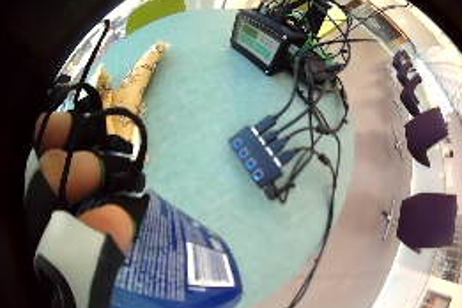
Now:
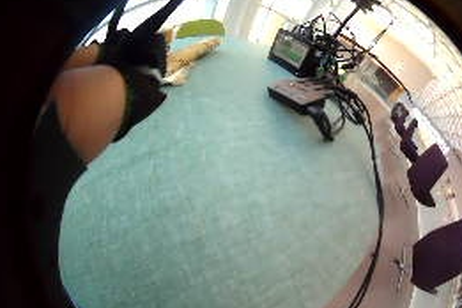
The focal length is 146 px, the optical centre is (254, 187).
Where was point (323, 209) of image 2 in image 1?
[273, 253]
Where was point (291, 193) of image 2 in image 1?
[250, 250]
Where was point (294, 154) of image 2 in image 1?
[252, 221]
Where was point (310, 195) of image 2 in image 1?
[264, 247]
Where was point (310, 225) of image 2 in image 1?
[263, 264]
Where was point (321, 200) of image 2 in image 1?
[272, 248]
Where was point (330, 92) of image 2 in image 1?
moved
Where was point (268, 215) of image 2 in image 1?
[237, 264]
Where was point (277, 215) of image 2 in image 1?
[242, 263]
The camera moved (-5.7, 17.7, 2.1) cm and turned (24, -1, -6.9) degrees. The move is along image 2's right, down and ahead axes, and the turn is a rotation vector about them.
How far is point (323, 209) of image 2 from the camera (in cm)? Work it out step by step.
In image 1: (273, 253)
Lens distortion: too large to triangulate
Depth by eye ~ 14.4 cm
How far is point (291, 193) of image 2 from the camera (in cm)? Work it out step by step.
In image 1: (250, 250)
Lens distortion: small
Corrected for the turn = (250, 250) rotated by (-24, 1, 6.9) degrees = (237, 344)
Shift in y = 344 - 193 = 151 px
Pixels from centre = 344 - 187 = 157 px
Depth = (focal length * move down - pixels from centre * move ahead) / shift = (146 * 17.7 - 157 * 2.1) / 151 = (2584.2 - 329.7) / 151 = 2254.5 / 151 = 14.9 cm
